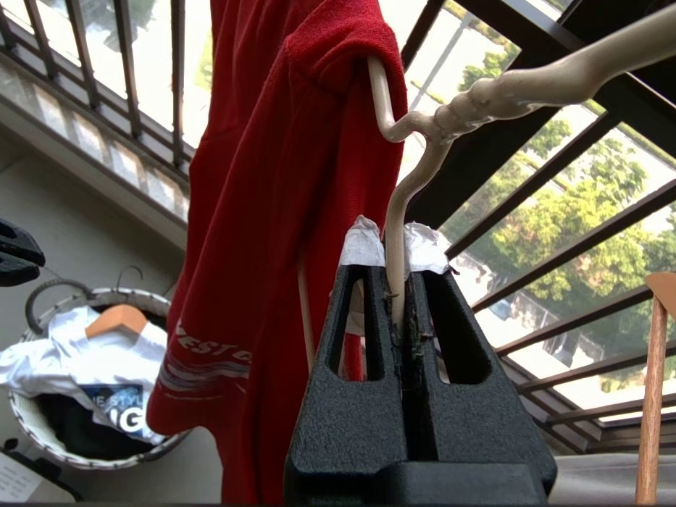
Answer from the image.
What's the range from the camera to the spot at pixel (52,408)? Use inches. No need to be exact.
37 in or so.
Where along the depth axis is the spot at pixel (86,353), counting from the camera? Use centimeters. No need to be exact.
96 cm or so.
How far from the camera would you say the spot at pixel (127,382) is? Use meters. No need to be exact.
I'd estimate 0.94 m.
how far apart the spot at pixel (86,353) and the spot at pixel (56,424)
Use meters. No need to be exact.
It's about 0.15 m.
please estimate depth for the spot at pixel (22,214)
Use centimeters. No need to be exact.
141 cm from the camera.
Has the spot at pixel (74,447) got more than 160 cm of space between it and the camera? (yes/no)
No.
